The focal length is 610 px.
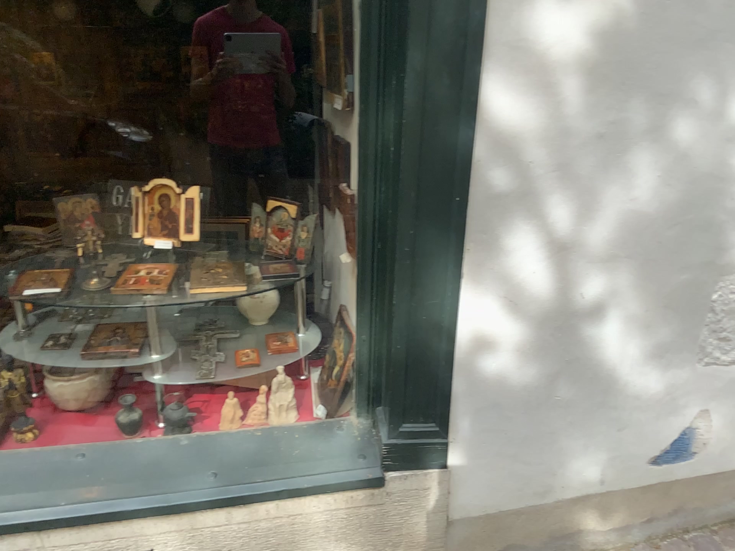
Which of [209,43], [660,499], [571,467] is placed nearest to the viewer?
[209,43]

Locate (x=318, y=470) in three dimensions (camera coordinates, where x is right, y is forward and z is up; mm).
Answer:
(-107, 1524, -488)

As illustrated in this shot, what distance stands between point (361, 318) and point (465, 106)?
652mm

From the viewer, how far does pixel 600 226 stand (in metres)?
1.43

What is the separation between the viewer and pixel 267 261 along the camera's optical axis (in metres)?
1.77

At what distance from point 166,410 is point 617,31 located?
1.49m

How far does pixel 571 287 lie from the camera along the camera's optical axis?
1475mm

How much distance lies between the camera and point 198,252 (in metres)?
1.74

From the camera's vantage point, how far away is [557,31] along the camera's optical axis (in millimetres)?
1239

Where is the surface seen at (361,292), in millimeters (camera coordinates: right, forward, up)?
(1, 1639, -46)

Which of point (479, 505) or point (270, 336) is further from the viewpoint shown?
point (270, 336)

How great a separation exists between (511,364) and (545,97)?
2.10ft

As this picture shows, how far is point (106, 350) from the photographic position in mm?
1623

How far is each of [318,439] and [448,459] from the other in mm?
344

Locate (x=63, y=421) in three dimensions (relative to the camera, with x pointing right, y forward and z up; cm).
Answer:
(-82, 167, -40)

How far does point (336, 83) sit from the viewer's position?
145 cm

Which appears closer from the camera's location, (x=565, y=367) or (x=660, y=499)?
(x=565, y=367)

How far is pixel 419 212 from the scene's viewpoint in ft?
4.37

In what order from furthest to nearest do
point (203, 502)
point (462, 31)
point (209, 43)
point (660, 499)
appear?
point (660, 499), point (203, 502), point (209, 43), point (462, 31)

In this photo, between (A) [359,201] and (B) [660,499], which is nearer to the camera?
(A) [359,201]

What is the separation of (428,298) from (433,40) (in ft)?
1.83

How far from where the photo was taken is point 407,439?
1.53m

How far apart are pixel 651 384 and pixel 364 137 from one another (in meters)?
1.02
